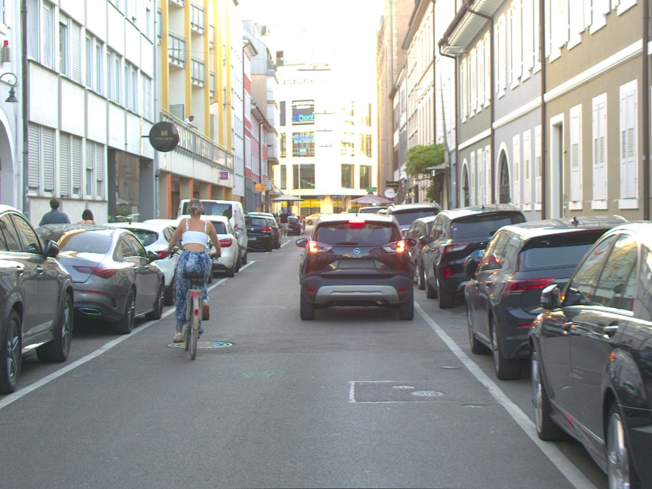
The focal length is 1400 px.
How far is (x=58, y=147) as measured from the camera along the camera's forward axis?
102ft

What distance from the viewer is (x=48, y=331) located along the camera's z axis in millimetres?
13668

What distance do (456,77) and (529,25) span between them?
24.9 metres

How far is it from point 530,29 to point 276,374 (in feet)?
91.1

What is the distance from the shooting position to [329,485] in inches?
322

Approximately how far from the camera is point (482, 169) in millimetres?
53330

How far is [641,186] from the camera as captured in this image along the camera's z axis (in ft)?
80.0

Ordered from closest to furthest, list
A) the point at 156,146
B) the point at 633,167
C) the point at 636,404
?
the point at 636,404 → the point at 633,167 → the point at 156,146

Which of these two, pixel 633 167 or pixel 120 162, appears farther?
pixel 120 162

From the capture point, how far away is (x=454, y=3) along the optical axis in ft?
213

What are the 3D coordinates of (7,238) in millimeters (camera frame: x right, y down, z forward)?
(-2835, -50, 12470)

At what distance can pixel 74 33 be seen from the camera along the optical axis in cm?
3260

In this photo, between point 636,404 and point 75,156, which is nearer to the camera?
point 636,404

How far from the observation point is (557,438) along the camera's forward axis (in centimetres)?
937

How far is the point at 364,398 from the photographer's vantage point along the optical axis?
12.0 metres

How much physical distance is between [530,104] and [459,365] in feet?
82.6

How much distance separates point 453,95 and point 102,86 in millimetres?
32837

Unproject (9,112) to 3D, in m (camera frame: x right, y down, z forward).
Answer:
(-5.98, -2.48, 26.45)

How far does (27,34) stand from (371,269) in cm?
1123

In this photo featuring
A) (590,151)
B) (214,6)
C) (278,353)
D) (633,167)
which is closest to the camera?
(278,353)

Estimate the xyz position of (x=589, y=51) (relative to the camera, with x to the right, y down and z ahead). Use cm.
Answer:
(562, -409, 2976)

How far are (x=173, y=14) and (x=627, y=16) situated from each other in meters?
31.4
